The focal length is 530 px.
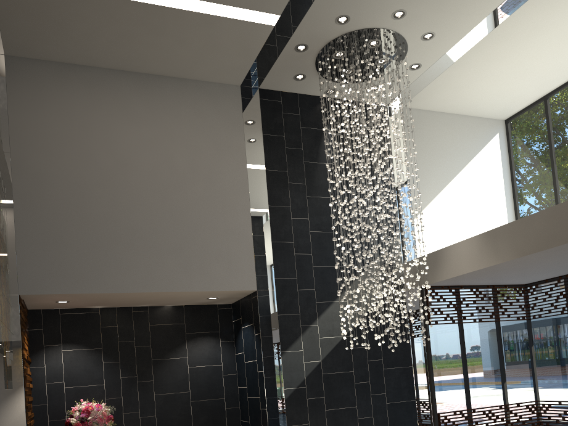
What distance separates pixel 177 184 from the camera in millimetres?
7908

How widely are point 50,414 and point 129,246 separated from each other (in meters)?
2.81

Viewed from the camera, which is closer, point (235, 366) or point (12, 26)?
point (12, 26)

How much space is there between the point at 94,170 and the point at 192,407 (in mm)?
3867

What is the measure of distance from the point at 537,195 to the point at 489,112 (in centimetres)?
174

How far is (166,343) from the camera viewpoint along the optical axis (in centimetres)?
836

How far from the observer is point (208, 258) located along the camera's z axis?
7.74 meters

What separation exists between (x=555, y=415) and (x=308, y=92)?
692 centimetres

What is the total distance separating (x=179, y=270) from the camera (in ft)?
24.6

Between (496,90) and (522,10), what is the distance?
2.06 m

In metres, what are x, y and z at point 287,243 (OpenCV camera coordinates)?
(0.05, 0.46, 8.29)

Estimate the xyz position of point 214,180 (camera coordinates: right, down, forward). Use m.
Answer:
(-1.02, -0.45, 8.14)

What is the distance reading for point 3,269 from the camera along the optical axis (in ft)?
21.8

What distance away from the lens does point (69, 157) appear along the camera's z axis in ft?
24.4

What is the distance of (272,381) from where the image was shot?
7.51 m

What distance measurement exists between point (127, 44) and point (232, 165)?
6.71 feet

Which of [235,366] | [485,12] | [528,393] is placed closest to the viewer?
[485,12]

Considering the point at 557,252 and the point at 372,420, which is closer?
the point at 557,252

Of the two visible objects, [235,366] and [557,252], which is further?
[235,366]

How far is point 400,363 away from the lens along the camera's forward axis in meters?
8.43

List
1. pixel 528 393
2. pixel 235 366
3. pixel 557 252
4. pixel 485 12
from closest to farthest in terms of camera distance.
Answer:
pixel 557 252 → pixel 485 12 → pixel 235 366 → pixel 528 393

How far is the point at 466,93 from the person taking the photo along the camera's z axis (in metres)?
9.71

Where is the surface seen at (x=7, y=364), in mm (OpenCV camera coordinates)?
(-3439, 1829, 6289)
